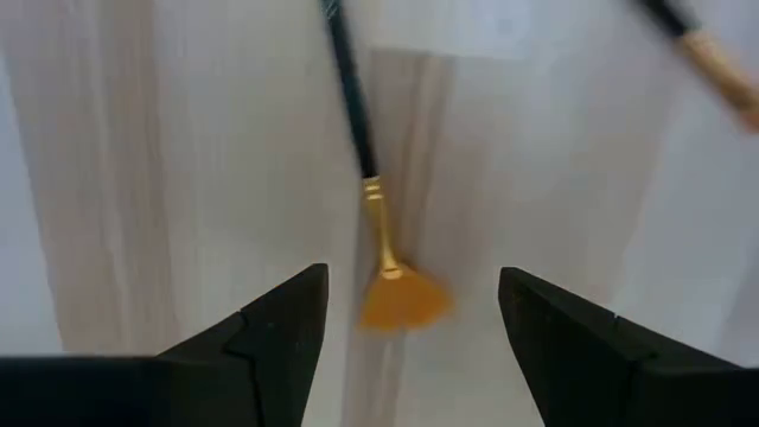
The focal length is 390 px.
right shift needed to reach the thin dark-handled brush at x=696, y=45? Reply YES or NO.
YES

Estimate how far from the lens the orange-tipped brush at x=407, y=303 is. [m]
0.129

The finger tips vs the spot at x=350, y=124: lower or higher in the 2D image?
lower

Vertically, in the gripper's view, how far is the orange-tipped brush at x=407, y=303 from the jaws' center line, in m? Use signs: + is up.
-0.017

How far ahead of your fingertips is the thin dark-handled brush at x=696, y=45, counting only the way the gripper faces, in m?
0.023

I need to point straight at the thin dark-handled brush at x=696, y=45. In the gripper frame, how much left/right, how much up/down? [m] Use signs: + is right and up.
[0.079, 0.063]

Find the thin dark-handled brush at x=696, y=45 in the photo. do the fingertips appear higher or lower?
lower

